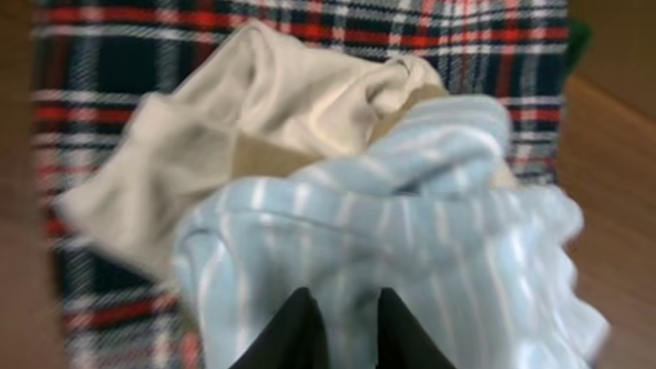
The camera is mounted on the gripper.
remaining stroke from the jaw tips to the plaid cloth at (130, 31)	6.0 cm
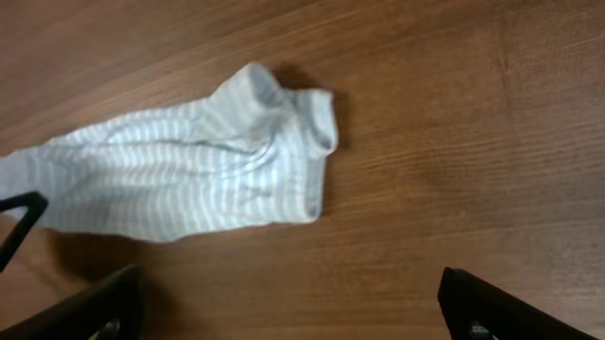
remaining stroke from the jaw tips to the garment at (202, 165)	14.5 cm
